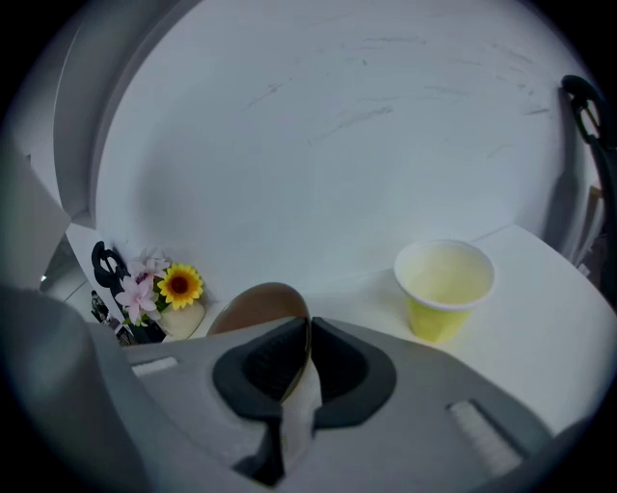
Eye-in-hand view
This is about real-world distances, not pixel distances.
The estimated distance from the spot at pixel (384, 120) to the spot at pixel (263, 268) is 0.25 m.
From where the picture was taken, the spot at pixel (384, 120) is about 0.11 m away.
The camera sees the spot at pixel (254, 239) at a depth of 0.20 m.
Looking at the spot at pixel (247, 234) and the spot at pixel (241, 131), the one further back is the spot at pixel (247, 234).
